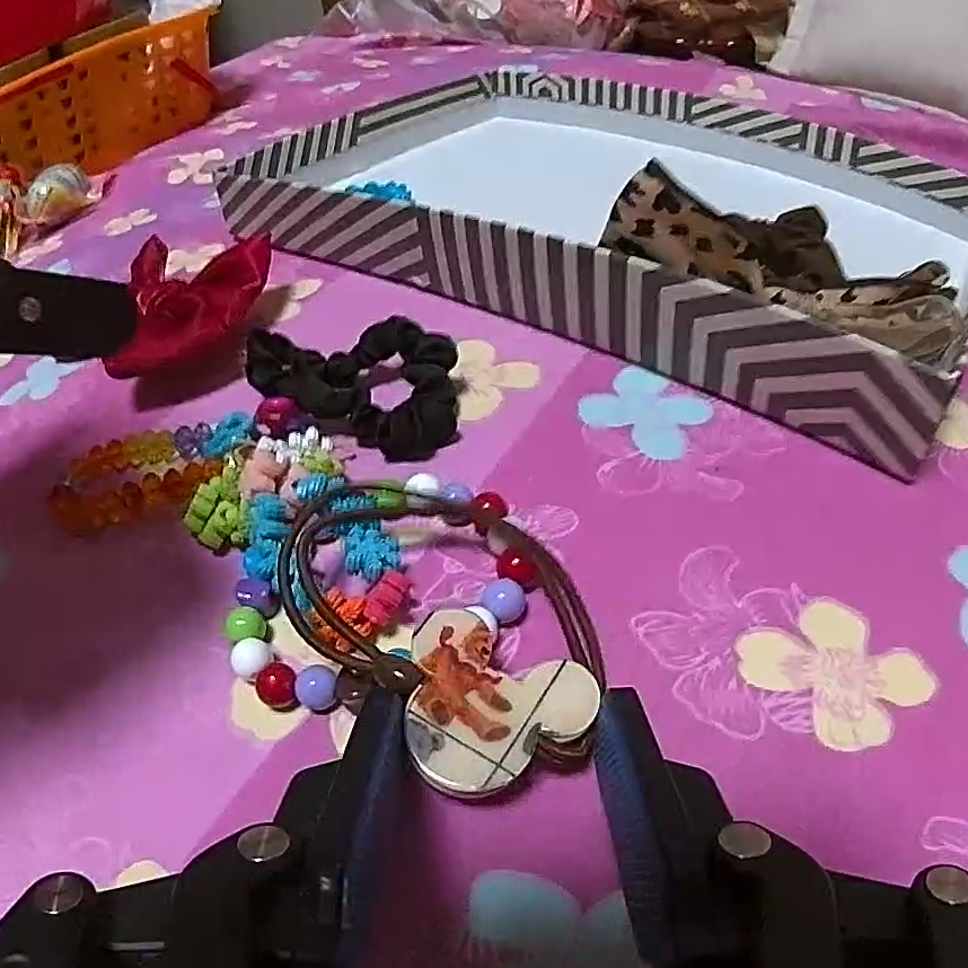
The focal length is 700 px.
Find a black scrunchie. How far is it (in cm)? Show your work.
Location: (326, 387)
Endpoints: (256, 388), (457, 388)
Size in the image = 457 - 256 = 201 px
Physical size ~ 6.0 cm
Distance = focal length * physical size / size in the image = 700 * 6.0 / 201 = 20.9 cm
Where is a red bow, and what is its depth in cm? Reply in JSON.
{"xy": [183, 315], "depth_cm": 22.4}
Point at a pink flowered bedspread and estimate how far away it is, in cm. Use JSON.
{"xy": [7, 718], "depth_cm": 14.1}
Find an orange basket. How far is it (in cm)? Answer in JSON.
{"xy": [120, 96], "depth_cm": 46.6}
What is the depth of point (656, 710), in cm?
13.5
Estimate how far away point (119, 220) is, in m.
0.378
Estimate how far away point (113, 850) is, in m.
0.119
